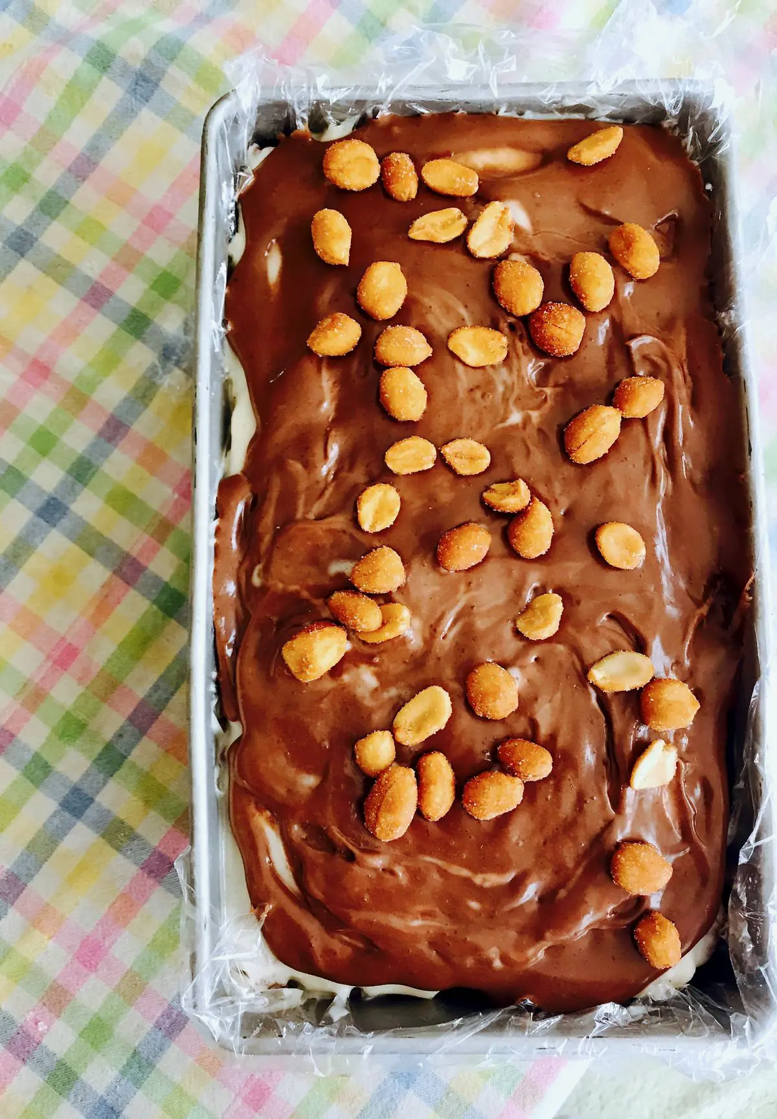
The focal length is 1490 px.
(1) Distance of the roasted peanut at <391, 803> from the lens?
Solution: 34.8cm
(2) How wide is the dessert in pan at <483, 556>, so I know how far to open the claw?
Solution: 12.6cm
(3) What's the roasted peanut at <391, 803>'s width?
Solution: 1.2cm
(4) The dessert in pan at <483, 556> — depth?
Solution: 35.6cm
(5) Roughly how long would you say the roasted peanut at <391, 803> is?
Solution: 1.8cm
(6) From end to end, how long is the dessert in pan at <483, 556>?
Solution: 21.2cm
